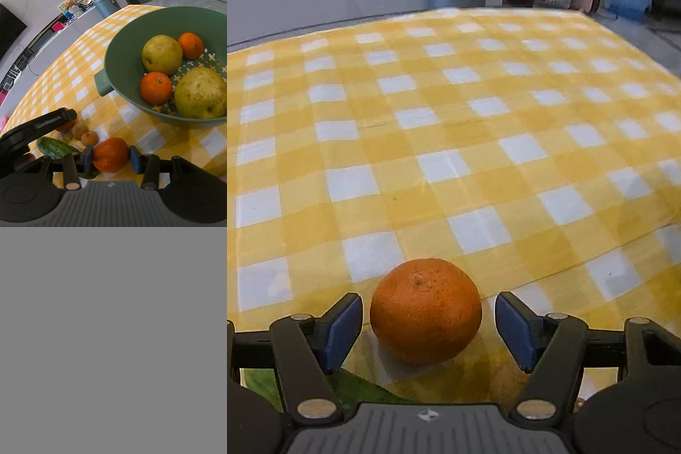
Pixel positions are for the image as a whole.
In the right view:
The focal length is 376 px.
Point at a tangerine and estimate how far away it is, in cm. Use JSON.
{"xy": [426, 311], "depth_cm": 13.9}
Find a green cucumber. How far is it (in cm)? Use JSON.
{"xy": [356, 386], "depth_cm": 12.1}
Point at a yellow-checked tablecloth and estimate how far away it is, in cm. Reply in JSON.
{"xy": [376, 158], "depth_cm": 24.2}
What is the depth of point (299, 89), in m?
0.297
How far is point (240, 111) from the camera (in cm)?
27.7
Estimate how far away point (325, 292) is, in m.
0.177
